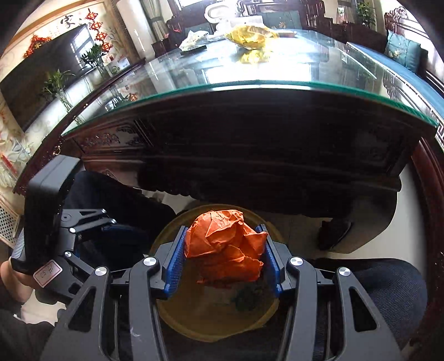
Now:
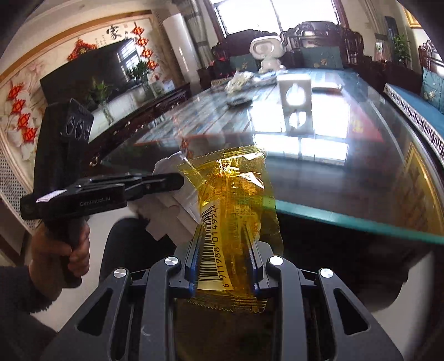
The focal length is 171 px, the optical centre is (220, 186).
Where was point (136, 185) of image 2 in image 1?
moved
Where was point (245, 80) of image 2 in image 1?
[199, 37]
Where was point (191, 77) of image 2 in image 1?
[146, 53]
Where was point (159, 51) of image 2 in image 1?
[113, 33]
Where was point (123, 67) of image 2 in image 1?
[77, 53]
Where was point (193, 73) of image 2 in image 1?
[148, 48]
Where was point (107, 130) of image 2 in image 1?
[65, 116]
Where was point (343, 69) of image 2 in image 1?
[302, 29]
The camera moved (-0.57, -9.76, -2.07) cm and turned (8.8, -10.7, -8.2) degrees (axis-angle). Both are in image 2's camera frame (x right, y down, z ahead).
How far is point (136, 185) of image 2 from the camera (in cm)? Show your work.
Match in image 1: it moved, so can't triangulate
Depth ≈ 13.9 cm
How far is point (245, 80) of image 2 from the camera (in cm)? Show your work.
Match in image 1: (199, 37)
Lens distortion: too large to triangulate
Depth ≈ 64.9 cm
